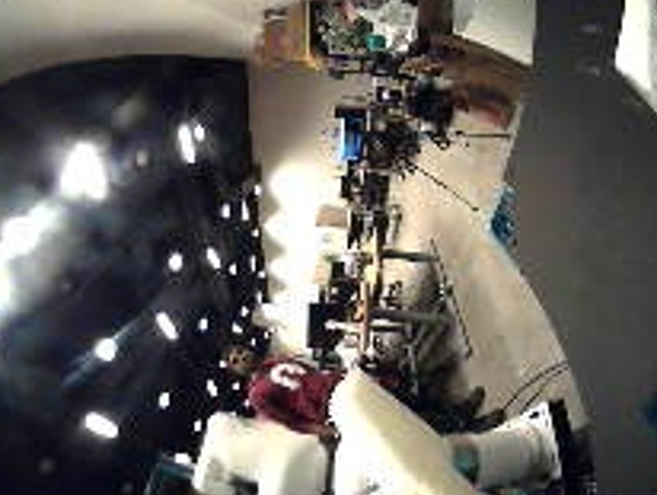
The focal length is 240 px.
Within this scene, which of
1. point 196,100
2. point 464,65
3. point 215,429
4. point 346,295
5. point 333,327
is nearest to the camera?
point 215,429

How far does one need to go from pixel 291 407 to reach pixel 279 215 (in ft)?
18.803

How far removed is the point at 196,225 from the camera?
14.158ft

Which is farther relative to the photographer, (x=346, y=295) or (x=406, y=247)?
(x=406, y=247)

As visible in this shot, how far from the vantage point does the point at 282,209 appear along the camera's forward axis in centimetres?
642.6

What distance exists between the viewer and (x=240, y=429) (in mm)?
337

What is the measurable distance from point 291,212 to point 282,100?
285.2 cm

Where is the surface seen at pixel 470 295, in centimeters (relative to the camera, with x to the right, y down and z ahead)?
(116.1, 38.3, 179.0)

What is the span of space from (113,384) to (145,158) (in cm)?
351.1

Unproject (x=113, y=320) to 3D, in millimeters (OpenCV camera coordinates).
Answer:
(-3077, 1049, 2574)

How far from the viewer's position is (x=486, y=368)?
54.06 inches

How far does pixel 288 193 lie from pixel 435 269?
15.007 ft

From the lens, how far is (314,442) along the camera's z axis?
11.90 inches

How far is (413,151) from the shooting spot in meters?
3.578

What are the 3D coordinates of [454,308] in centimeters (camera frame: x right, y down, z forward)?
(114.1, 53.9, 200.4)

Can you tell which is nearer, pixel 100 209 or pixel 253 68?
pixel 100 209

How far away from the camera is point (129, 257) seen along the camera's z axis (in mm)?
2857

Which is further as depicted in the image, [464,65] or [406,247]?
[406,247]

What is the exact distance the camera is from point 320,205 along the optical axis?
6.125 m

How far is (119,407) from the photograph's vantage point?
96.96 inches

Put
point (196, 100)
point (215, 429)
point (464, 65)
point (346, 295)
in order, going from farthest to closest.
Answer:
point (196, 100) → point (346, 295) → point (464, 65) → point (215, 429)

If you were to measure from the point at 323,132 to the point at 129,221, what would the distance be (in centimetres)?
435.0

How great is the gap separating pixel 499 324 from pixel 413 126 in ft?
10.057
